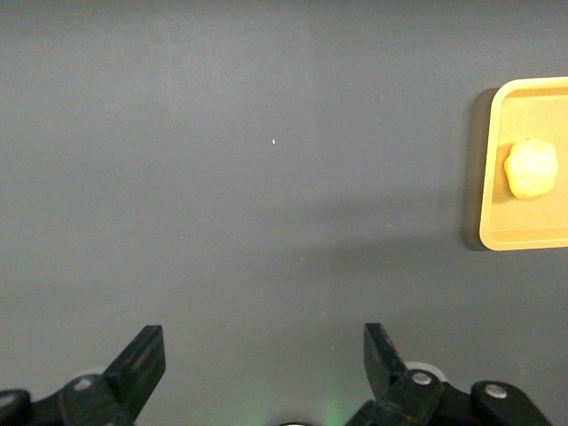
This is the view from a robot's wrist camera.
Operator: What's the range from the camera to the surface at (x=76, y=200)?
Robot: about 0.553 metres
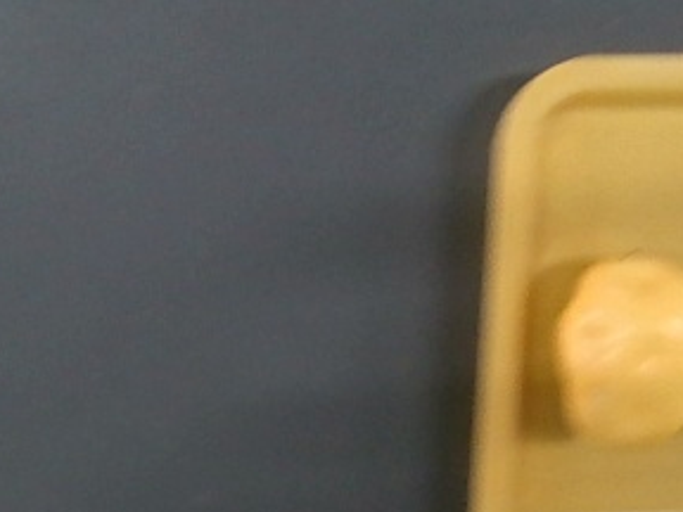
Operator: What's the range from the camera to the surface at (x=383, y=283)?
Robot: about 0.450 metres
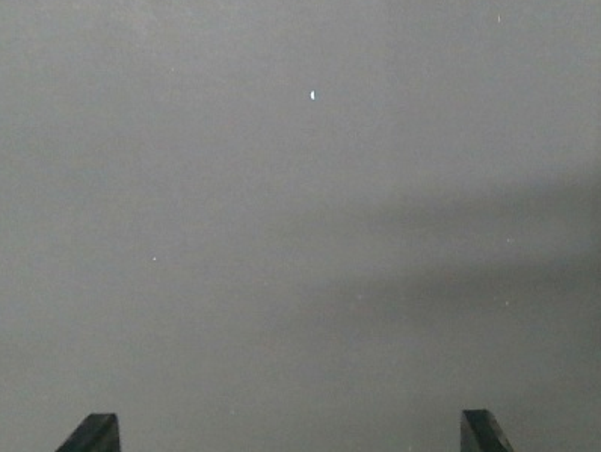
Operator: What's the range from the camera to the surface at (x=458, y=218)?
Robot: about 0.555 metres
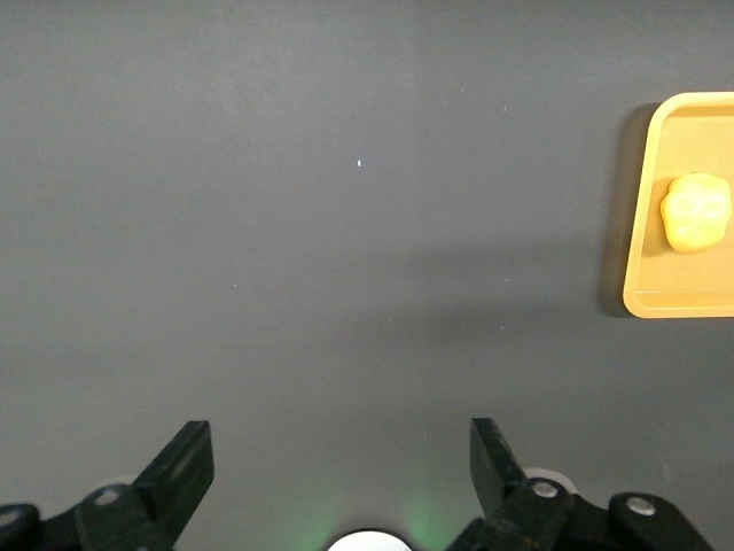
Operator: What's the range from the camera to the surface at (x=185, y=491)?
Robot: about 0.129 metres
